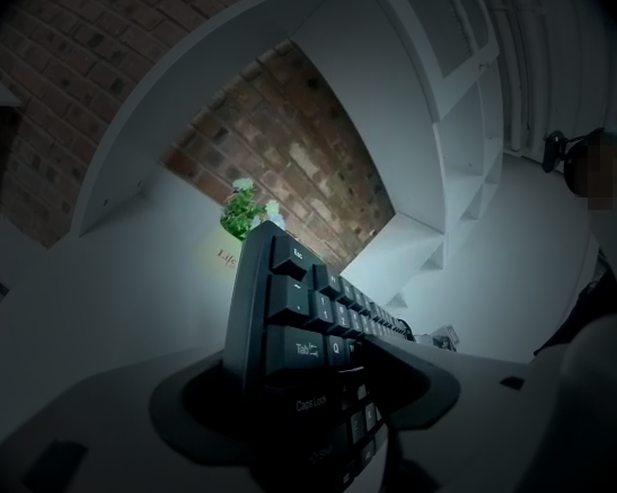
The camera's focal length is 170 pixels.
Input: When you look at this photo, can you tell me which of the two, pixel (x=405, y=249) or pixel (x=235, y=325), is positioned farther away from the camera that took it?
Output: pixel (x=405, y=249)
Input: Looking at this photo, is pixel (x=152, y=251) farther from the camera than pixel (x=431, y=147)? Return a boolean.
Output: false
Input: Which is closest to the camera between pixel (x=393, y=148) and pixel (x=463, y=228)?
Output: pixel (x=393, y=148)
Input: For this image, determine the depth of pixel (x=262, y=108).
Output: 0.371 meters
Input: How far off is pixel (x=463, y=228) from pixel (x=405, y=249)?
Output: 0.453 meters
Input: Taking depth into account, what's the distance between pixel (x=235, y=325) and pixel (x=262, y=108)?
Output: 0.507 meters
